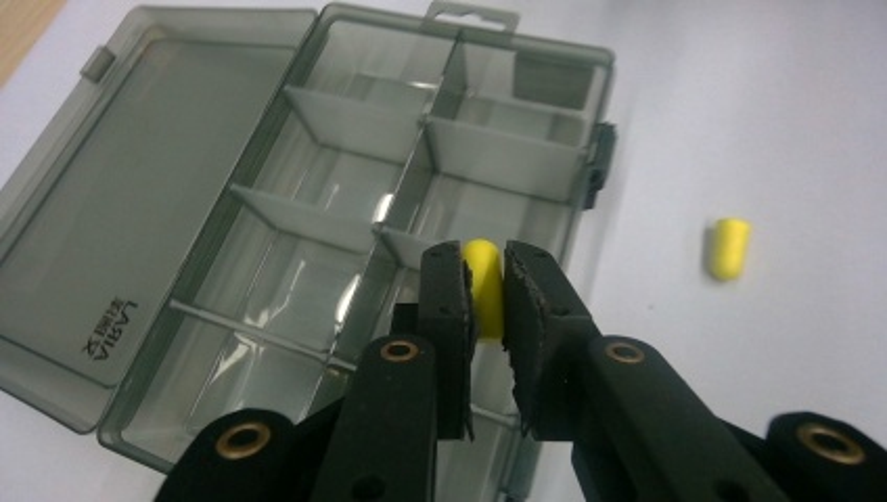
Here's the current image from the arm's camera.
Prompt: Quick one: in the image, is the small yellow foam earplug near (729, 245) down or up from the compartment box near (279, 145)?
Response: down

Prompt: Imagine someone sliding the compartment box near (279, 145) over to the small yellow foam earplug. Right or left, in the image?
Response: right

